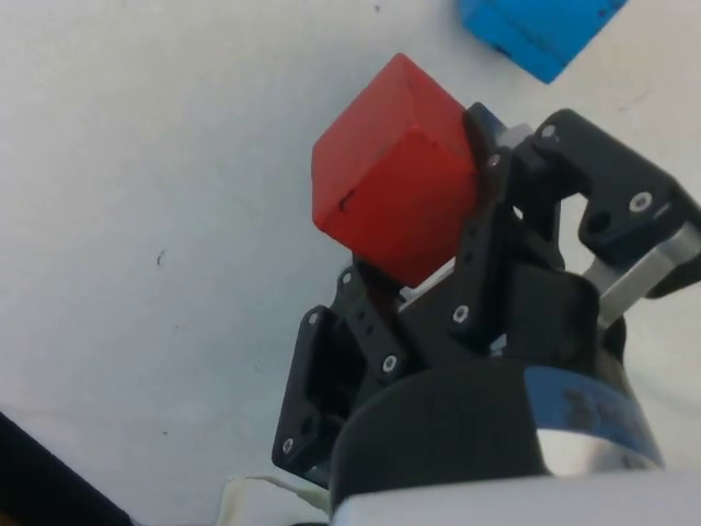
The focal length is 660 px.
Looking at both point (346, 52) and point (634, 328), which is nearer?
point (346, 52)

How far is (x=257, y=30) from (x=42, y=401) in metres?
0.39

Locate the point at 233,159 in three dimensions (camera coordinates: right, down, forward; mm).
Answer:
(-69, -67, 387)

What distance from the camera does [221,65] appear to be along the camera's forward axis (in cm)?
34.7

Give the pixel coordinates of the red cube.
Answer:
[397, 169]

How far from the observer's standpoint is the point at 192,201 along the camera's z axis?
0.41 m

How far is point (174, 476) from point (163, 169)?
358mm

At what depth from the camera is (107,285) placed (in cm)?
46.3

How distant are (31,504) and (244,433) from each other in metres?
0.22

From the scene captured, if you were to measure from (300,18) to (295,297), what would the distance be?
0.20 metres

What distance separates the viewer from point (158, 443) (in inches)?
23.64

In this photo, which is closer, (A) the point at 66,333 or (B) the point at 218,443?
(A) the point at 66,333

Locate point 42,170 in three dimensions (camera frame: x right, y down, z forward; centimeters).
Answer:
(-18.4, -6.2, 39.8)

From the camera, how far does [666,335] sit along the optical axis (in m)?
0.47

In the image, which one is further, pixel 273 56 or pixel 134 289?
pixel 134 289

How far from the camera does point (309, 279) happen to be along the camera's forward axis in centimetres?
45.2

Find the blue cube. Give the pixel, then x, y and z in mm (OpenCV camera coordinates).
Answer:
(539, 31), at (77, -101, 277)

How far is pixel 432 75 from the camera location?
0.35 m

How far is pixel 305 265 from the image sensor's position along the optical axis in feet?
1.45
